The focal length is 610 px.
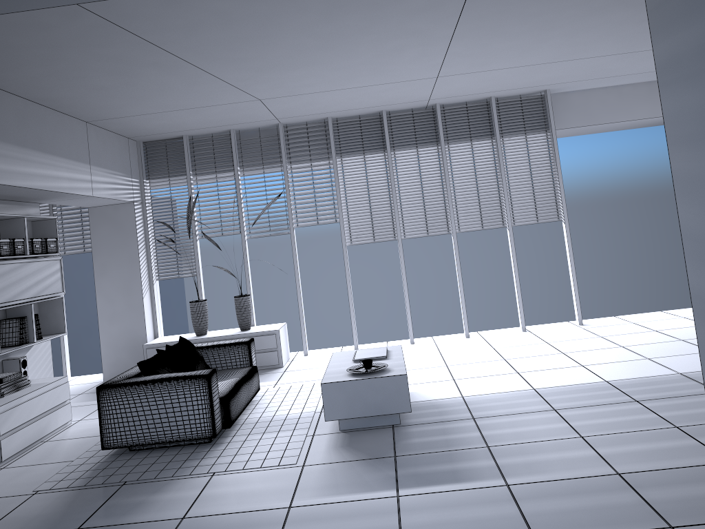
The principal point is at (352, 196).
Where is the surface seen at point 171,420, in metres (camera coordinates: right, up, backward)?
(-1.36, -1.68, -4.57)

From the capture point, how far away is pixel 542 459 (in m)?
3.61

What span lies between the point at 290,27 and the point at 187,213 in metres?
3.78

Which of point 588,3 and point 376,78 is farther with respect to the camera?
point 376,78

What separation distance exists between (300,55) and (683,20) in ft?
13.2

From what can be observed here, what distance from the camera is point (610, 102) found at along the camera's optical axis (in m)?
8.18

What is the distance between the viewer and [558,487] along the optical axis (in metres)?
3.23

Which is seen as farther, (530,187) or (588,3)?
(530,187)

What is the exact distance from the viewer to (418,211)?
8.01 meters

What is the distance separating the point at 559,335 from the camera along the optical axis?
7239 millimetres

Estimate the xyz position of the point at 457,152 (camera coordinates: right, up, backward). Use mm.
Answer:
(1387, 586, -8016)

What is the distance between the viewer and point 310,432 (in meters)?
4.66

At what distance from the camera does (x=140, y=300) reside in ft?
25.3

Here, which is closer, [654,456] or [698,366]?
[654,456]

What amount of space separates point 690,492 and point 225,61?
14.4 feet

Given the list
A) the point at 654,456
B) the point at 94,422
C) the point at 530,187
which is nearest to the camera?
the point at 654,456

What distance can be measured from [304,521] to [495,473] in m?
1.12

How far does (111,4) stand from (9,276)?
3057 millimetres

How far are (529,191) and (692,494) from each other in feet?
17.3

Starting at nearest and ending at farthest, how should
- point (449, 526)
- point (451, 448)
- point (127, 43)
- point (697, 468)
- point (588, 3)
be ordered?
point (449, 526), point (697, 468), point (451, 448), point (127, 43), point (588, 3)

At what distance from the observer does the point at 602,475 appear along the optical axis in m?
3.30

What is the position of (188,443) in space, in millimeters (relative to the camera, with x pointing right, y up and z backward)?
(-1265, -1902, -4675)

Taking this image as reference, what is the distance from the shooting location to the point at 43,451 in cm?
498
